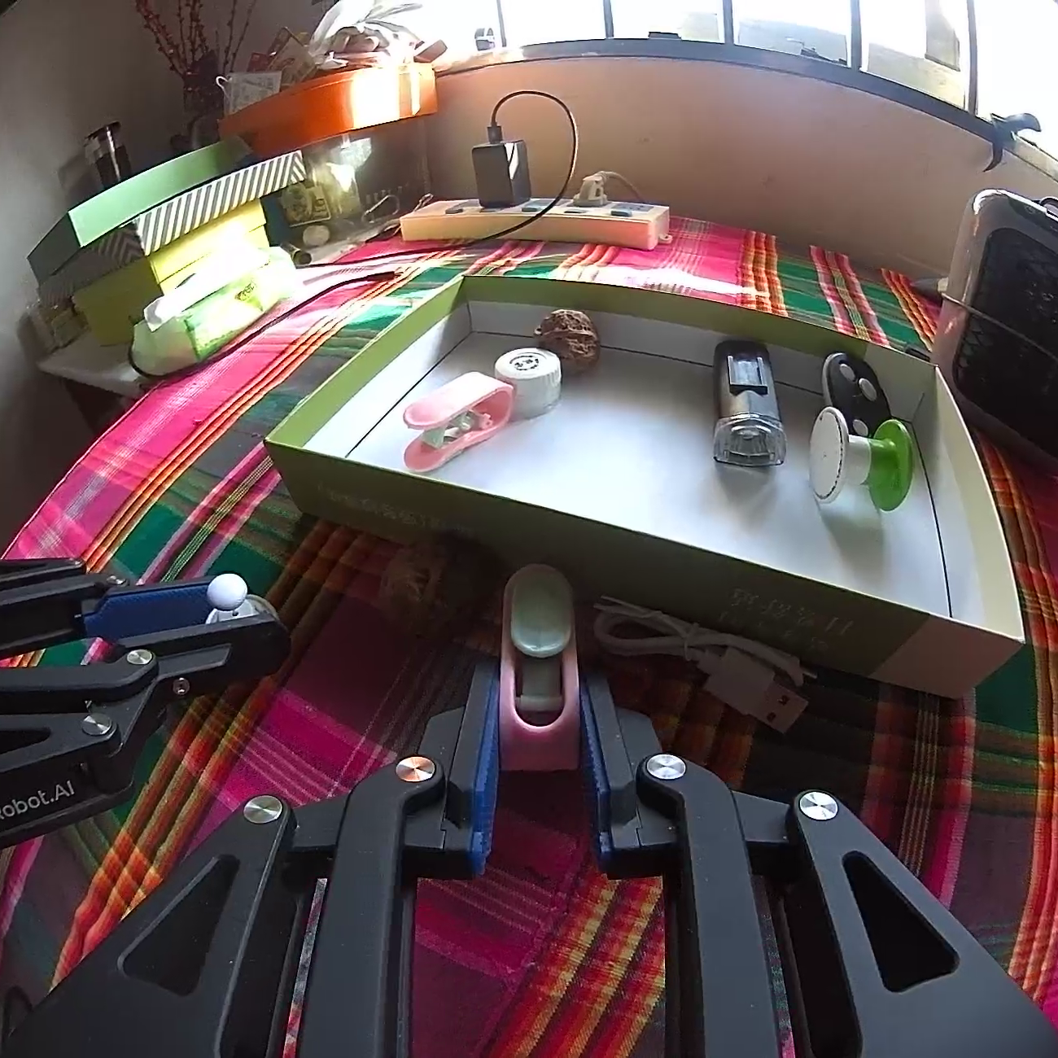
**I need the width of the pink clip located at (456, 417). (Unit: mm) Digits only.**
25

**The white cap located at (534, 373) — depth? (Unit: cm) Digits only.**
19

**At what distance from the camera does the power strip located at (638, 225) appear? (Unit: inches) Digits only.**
13

